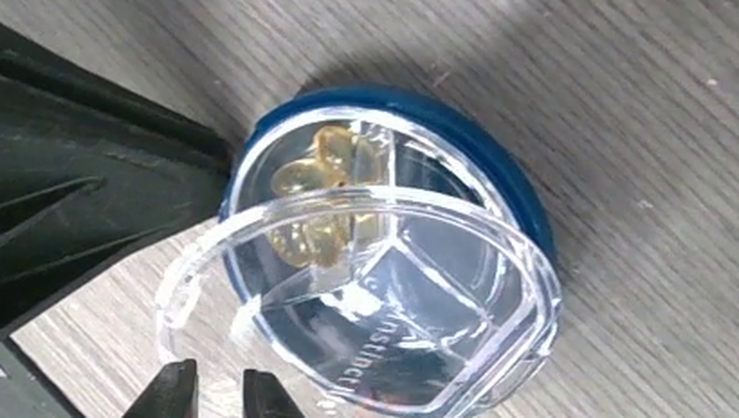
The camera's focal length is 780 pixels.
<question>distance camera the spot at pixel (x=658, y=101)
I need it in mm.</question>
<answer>143 millimetres.</answer>
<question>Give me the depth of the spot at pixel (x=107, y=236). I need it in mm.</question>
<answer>164 millimetres.</answer>
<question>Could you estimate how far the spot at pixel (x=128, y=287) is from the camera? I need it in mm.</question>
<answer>229 millimetres.</answer>
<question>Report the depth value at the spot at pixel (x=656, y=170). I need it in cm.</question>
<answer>14.7 centimetres.</answer>
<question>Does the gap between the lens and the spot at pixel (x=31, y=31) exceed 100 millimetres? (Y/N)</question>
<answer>Y.</answer>
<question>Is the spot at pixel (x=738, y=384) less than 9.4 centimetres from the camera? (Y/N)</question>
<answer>N.</answer>
